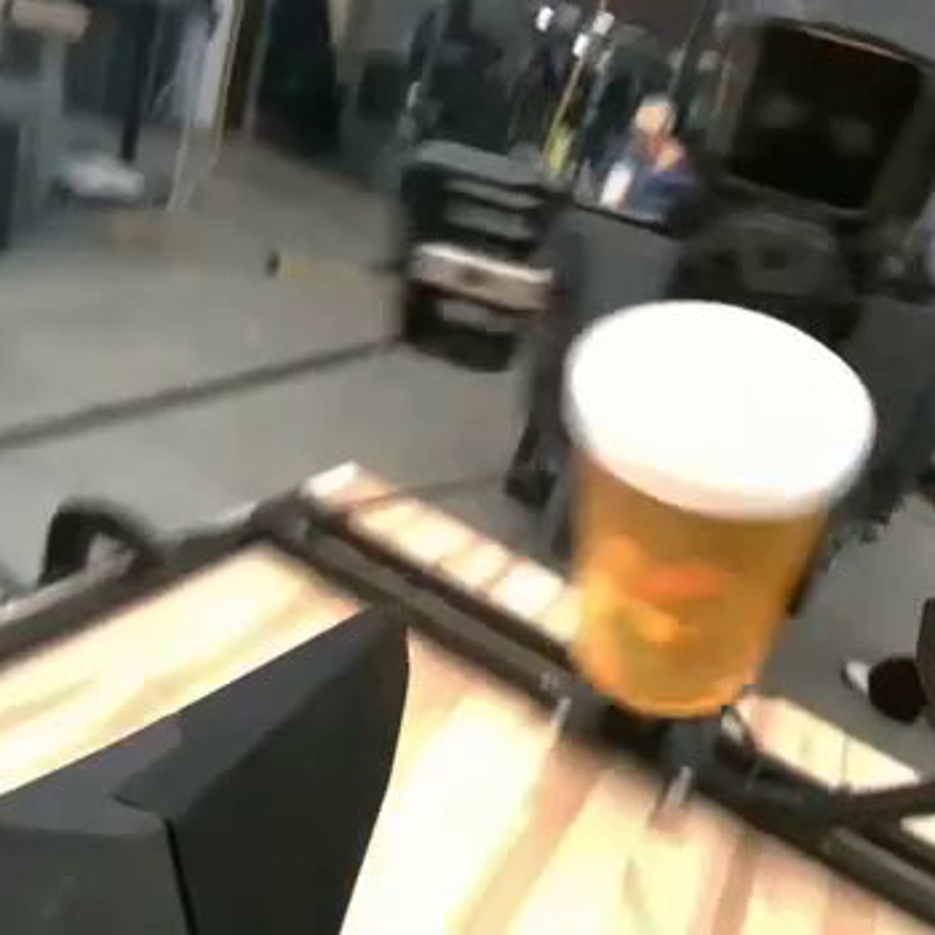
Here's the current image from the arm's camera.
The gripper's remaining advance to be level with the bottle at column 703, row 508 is 0.7 in.
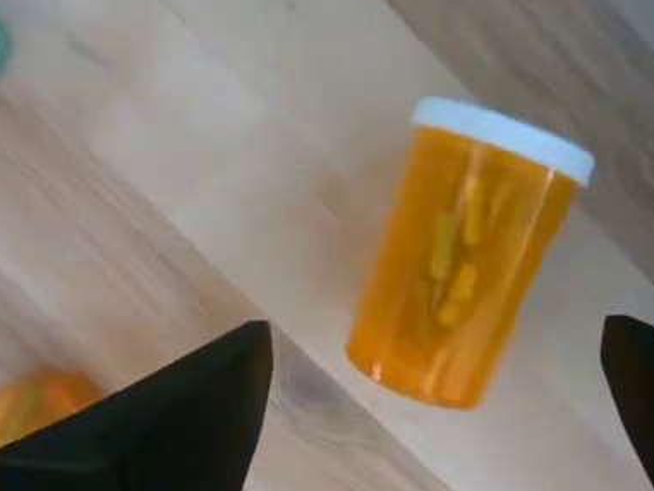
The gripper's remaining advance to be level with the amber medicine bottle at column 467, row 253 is 0.9 in.
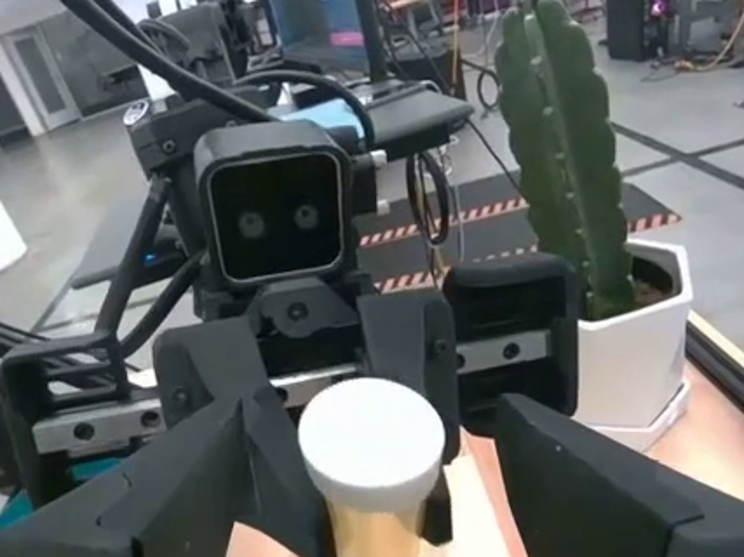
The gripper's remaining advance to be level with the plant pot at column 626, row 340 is 11.5 in.
